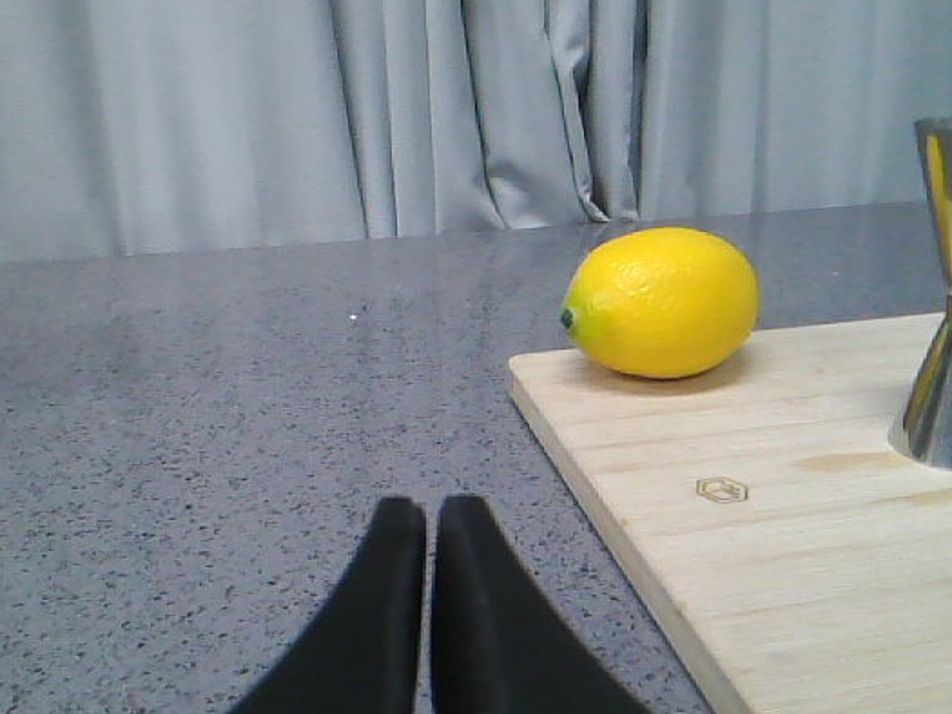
Query: If the frame stays fixed, which way must the picture move to put the lemon in the centre, right or left?
Options: right | left
Result: left
Query: For someone being photographed and looking back at this camera, is the lemon on their left or right?
Options: right | left
Result: left
